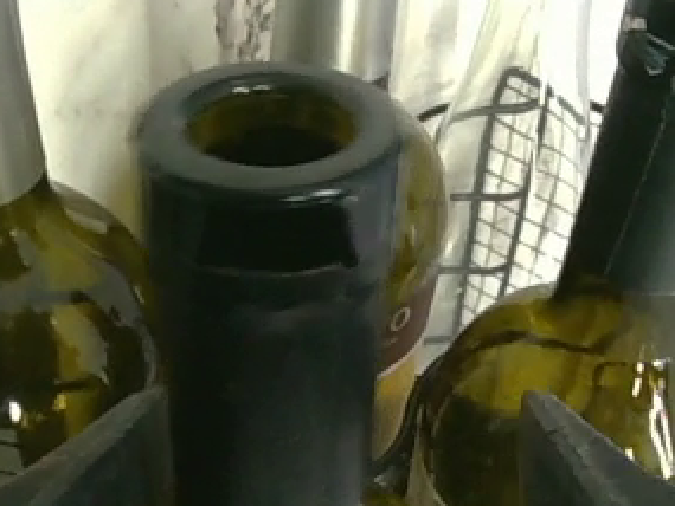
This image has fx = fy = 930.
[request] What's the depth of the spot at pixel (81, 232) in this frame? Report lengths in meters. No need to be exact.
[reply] 0.20 meters
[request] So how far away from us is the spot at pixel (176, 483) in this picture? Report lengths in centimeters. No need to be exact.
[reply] 13 centimeters
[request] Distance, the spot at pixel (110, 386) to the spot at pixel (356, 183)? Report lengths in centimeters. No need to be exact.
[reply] 12 centimeters
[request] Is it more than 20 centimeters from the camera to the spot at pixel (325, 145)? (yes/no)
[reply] no
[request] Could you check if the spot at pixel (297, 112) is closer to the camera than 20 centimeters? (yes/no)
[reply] yes
